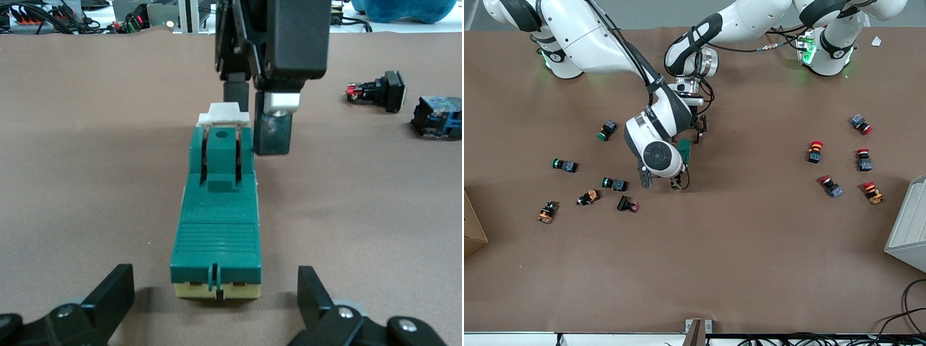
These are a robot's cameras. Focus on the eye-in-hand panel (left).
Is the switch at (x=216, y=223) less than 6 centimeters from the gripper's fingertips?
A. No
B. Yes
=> B
